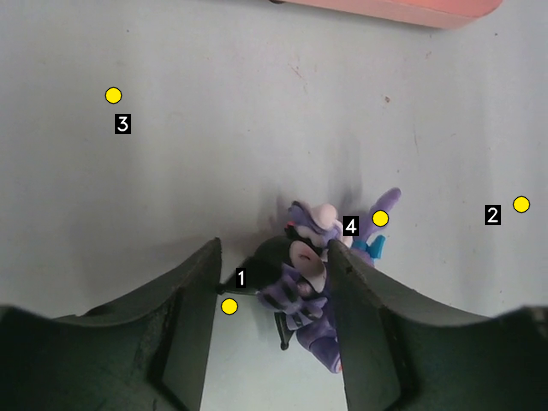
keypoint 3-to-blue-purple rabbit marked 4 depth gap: 41mm
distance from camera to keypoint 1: 157mm
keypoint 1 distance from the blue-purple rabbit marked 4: 88mm
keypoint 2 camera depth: 307mm
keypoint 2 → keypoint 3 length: 343mm
